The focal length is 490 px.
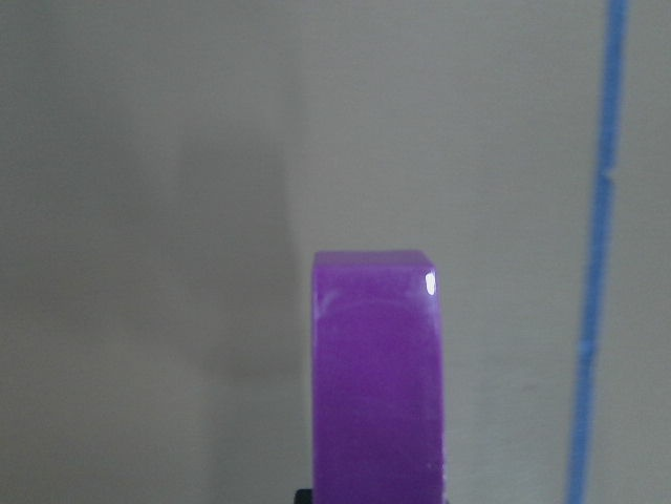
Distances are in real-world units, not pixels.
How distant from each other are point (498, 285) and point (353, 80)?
11.1 centimetres

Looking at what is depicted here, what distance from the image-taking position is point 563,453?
0.772 ft

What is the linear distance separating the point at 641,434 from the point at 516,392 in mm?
69

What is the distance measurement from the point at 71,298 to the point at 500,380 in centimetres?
19.5

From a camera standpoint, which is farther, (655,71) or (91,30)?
(655,71)

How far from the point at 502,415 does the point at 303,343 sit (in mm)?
101

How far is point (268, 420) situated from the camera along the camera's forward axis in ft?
0.724

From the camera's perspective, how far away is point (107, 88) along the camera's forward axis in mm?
198

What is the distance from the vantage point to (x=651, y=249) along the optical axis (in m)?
0.227

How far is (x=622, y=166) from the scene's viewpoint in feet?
0.724

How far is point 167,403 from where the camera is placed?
0.217 meters

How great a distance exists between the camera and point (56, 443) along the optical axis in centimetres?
21.5

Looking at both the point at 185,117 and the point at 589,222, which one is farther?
the point at 589,222

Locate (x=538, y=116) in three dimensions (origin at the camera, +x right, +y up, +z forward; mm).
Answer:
(89, 61, 215)

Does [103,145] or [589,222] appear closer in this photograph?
[103,145]

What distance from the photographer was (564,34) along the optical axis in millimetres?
211

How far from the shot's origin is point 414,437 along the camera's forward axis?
10.8cm

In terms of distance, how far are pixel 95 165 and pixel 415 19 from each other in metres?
0.147

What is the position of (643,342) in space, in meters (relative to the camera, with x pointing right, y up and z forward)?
(0.146, -0.042, 0.232)

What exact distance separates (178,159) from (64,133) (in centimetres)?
4.7

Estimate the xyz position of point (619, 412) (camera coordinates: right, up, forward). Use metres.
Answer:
(0.137, -0.076, 0.235)
